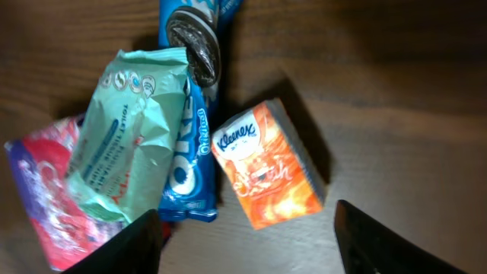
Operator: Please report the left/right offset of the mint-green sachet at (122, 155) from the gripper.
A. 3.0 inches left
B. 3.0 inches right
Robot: A. 3.0 inches left
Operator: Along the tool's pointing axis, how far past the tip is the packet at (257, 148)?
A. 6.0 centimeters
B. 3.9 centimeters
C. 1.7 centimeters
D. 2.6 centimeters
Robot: A. 6.0 centimeters
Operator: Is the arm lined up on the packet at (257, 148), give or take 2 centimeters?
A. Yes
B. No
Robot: A. Yes
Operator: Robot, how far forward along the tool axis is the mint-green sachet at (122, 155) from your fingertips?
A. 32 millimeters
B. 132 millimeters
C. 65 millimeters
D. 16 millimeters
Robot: C. 65 millimeters
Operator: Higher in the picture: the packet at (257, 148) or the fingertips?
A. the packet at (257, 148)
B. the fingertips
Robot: A. the packet at (257, 148)
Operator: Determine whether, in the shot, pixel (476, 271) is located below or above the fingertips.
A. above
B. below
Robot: B. below
